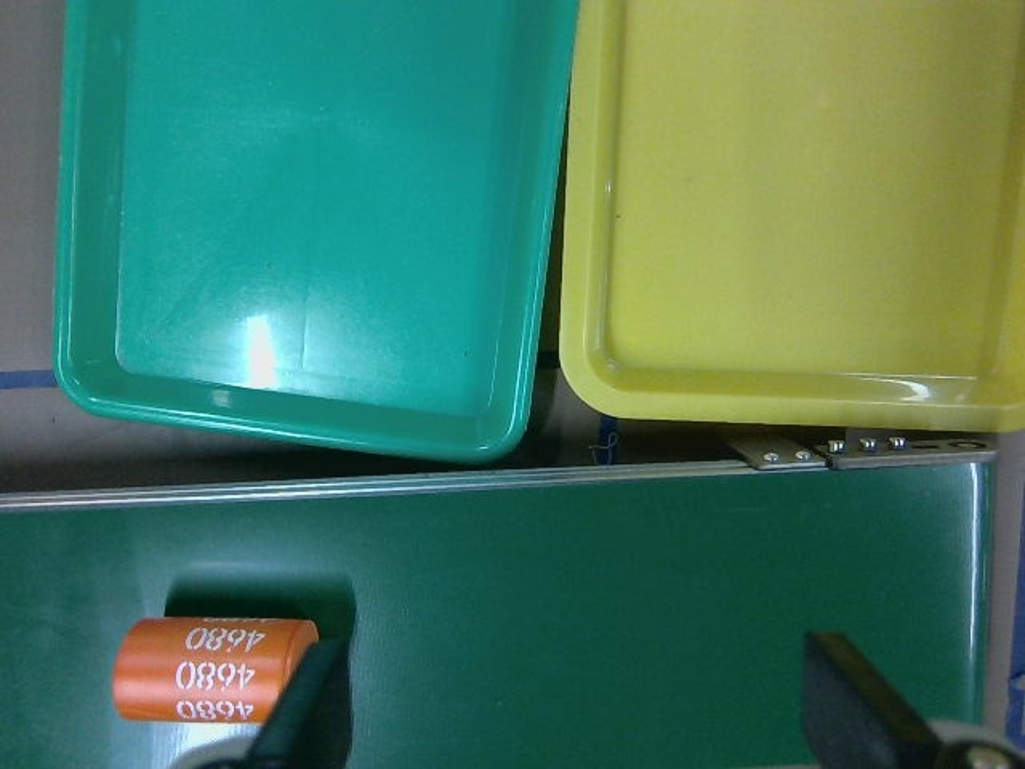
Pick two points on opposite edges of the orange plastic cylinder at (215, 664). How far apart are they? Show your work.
Real span ≈ 4.4 cm
Endpoints: (214, 722), (216, 619)
Span in pixels = √((216 − 214)² + (722 − 619)²) = 103 px
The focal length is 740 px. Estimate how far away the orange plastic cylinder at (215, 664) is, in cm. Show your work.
Depth = focal length × real span / span in pixels = 740 × 4.4 / 103 = 31.6 cm
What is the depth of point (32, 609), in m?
0.357
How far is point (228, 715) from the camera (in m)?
0.334
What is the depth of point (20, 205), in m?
0.403
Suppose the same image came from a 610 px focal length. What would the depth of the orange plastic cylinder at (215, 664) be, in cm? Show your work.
Depth = focal length × real span / span in pixels = 610 × 4.4 / 103 = 26.1 cm
